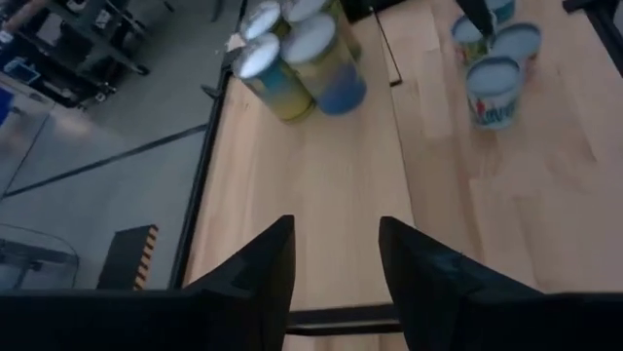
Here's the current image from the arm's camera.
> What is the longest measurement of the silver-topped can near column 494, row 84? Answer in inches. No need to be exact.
Around 4 in long.
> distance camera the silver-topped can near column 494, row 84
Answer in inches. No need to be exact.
15 in, roughly.
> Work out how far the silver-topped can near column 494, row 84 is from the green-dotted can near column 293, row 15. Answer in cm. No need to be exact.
Somewhere around 26 cm.
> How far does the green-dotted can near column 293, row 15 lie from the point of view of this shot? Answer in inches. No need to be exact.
The green-dotted can near column 293, row 15 sits about 14 in away.
